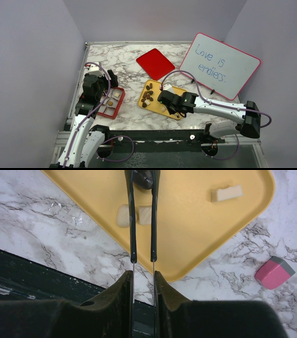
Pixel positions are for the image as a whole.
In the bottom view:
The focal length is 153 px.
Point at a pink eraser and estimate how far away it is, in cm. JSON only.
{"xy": [274, 272], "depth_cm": 25.9}
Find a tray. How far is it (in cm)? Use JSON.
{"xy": [196, 222], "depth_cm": 23.3}
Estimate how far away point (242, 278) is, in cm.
28.3
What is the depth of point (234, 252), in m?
0.261
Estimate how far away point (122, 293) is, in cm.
8.8
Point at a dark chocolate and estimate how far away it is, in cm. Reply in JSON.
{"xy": [143, 179], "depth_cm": 16.9}
